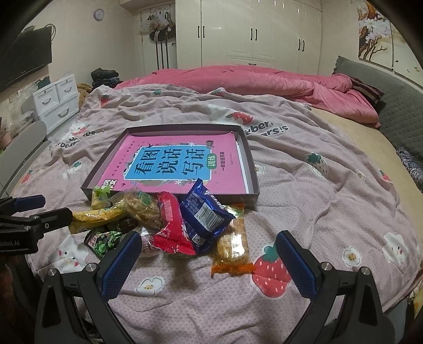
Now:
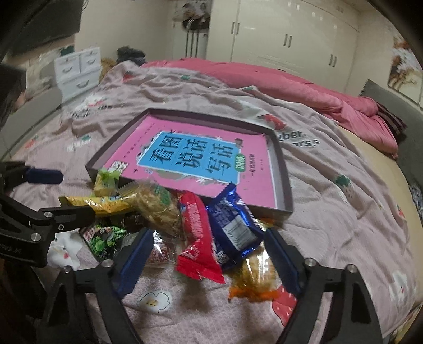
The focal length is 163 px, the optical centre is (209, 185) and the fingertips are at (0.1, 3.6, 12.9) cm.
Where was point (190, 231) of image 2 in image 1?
[165, 220]
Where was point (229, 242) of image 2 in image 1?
[201, 225]
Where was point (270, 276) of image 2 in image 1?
[243, 251]
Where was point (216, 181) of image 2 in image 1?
[191, 181]
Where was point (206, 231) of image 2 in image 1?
[176, 216]
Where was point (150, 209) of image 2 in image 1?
[135, 209]
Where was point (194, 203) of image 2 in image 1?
[168, 199]
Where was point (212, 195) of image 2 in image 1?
[186, 191]
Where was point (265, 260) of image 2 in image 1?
[236, 238]
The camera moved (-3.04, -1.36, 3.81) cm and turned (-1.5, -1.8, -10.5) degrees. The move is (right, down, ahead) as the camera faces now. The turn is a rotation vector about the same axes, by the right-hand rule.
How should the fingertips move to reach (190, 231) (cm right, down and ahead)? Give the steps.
In image 1: (165, 220)
Lens distortion: small
With the camera's turn undone = (165, 220) rotated by (1.5, 1.8, 10.5) degrees = (165, 207)
Parallax in x = 165 - 190 = -25 px
Pixels from centre = 165 - 209 = -44 px
Depth = (focal length * move right - pixels from centre * move ahead) / parallax = (163 * (-3.04) - (-44) * 3.81) / (-25) = (-495.52 - (-167.64)) / (-25) = -327.88 / (-25) = 13.1 cm
Right of the camera ~ -1.6 cm
Down from the camera ~ 3.9 cm
Offset = (right, down, depth) - fingertips = (-1.6, 3.9, 13.1) - (0.1, 3.6, 12.9) = (-1.7, 0.3, 0.2) cm
If I closed now, would that point be between the fingertips? yes
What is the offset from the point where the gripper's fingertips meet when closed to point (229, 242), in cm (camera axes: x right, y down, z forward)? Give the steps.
In image 1: (201, 225)
Lens distortion: small
With the camera's turn undone = (201, 225) rotated by (1.5, 1.8, 10.5) degrees = (199, 219)
Parallax in x = 199 - 229 = -30 px
Pixels from centre = 199 - 209 = -10 px
Depth = (focal length * move right - pixels from centre * move ahead) / parallax = (163 * (-3.04) - (-10) * 3.81) / (-30) = (-495.52 - (-38.1)) / (-30) = -457.42 / (-30) = 15.2 cm
Right of the camera ~ 2.0 cm
Down from the camera ~ 5.6 cm
Offset = (right, down, depth) - fingertips = (2.0, 5.6, 15.2) - (0.1, 3.6, 12.9) = (1.9, 2.0, 2.3) cm
If I closed now, would that point be between the fingertips? no
